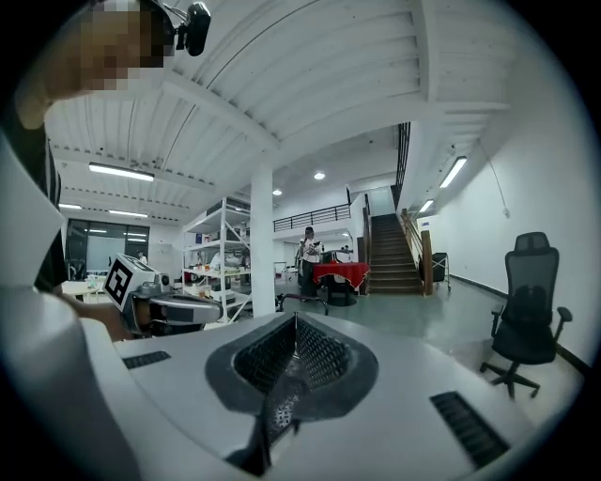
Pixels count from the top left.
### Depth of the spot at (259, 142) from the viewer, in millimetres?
Roughly 1579 millimetres from the viewpoint.

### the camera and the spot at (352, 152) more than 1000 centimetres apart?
no

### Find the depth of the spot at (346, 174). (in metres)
I'd say 6.293 metres.

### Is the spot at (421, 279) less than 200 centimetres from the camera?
no

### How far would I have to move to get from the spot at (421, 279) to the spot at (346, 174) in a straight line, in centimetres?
~567.7 centimetres

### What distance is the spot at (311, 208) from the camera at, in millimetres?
Somewhere near 7875 millimetres.

